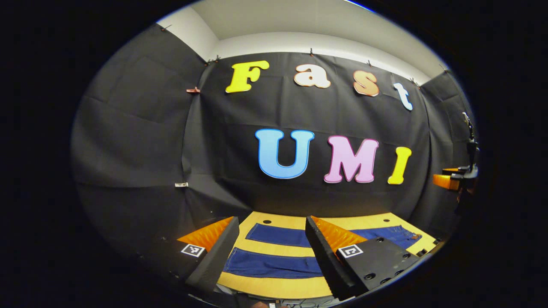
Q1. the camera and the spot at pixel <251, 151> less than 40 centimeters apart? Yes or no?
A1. No

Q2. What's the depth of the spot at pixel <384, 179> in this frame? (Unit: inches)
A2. 27.1 inches

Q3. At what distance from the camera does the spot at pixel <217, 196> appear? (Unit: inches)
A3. 30.8 inches

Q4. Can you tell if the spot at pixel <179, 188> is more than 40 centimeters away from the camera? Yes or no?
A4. Yes

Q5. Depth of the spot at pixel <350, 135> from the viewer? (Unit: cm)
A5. 68.9 centimeters

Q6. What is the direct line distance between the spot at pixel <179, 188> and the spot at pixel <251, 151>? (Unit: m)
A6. 0.509 meters

